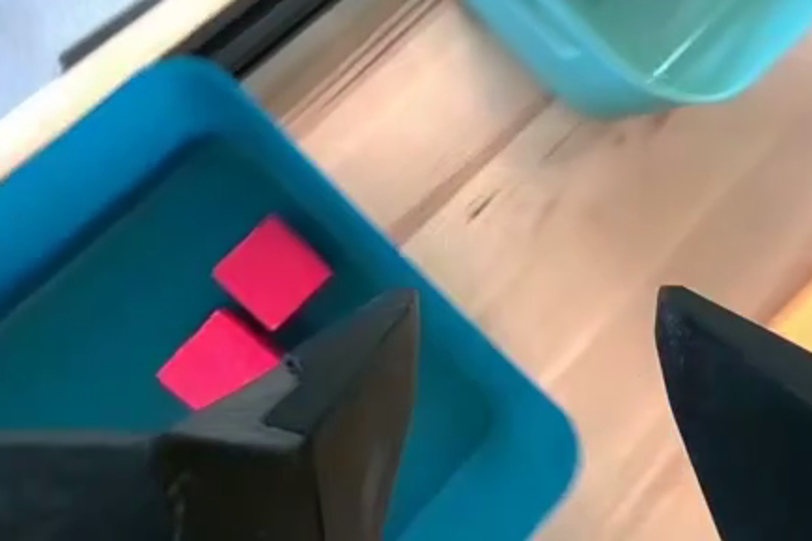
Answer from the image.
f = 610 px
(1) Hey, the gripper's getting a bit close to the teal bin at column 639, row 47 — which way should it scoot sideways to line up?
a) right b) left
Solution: a
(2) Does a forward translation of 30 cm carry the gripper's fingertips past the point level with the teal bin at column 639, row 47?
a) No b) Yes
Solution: b
